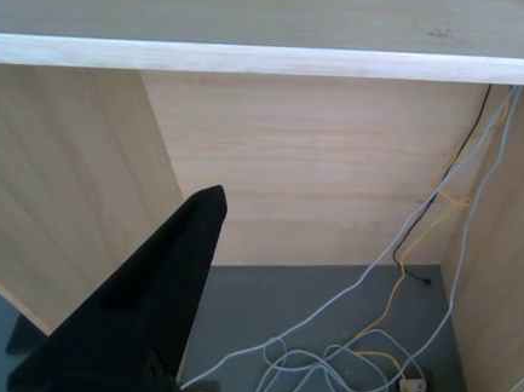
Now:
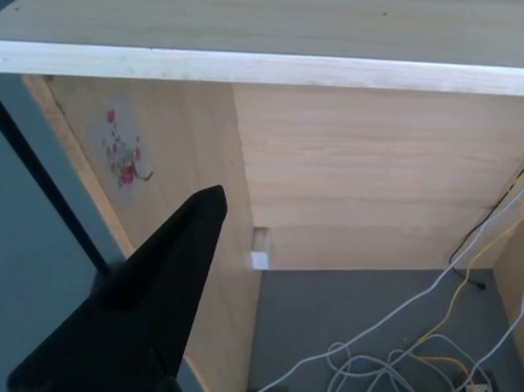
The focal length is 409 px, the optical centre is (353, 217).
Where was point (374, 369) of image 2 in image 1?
[308, 364]
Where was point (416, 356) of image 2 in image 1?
[353, 351]
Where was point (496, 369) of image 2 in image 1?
[432, 364]
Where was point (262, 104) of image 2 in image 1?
[173, 98]
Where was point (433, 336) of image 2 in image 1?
[372, 331]
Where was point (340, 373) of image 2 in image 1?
[274, 367]
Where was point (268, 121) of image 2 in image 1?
[183, 115]
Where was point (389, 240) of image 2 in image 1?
[328, 235]
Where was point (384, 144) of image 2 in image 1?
[304, 138]
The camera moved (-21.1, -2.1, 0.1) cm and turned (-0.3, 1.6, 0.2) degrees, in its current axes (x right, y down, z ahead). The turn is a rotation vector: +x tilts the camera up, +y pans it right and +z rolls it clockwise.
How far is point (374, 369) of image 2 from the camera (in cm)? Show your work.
In image 1: (308, 364)
Lens distortion: small
Without the rotation = (308, 364) rotated by (0.3, -1.6, -0.2) degrees = (297, 362)
Shift in x = 297 - 374 = -77 px
Pixels from centre = 297 - 353 = -56 px
Depth = (focal length * move right - pixels from centre * move ahead) / shift = (409 * (-21.1) - (-56) * 0.1) / (-77) = (-8629.9 - (-5.6)) / (-77) = -8624.3 / (-77) = 112.0 cm
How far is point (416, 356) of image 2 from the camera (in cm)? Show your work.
In image 1: (353, 351)
Lens distortion: small
Without the rotation = (353, 351) rotated by (0.3, -1.6, -0.2) degrees = (342, 349)
Shift in x = 342 - 416 = -74 px
Pixels from centre = 342 - 353 = -11 px
Depth = (focal length * move right - pixels from centre * move ahead) / shift = (409 * (-21.1) - (-11) * 0.1) / (-74) = (-8629.9 - (-1.1)) / (-74) = -8628.8 / (-74) = 116.6 cm
